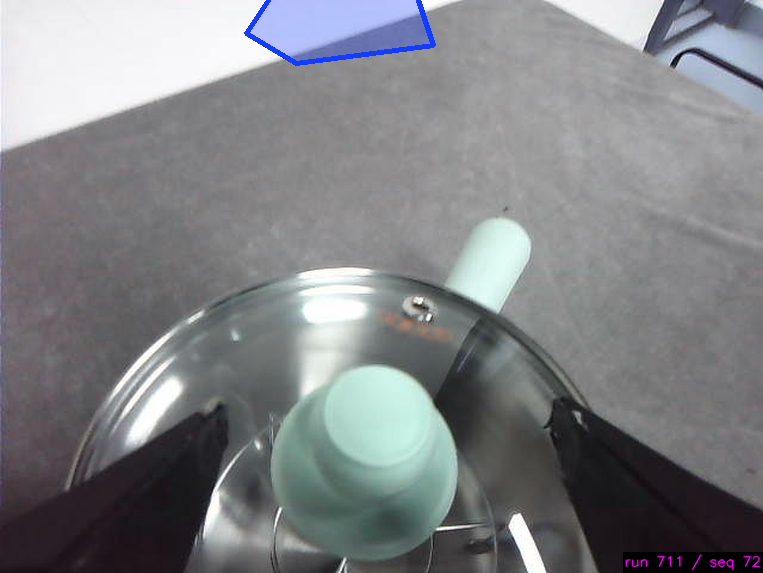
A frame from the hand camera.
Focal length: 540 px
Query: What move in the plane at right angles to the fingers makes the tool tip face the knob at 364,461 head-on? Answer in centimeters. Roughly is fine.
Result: left by 1 / down by 1
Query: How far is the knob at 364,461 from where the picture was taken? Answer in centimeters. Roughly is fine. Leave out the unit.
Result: 12
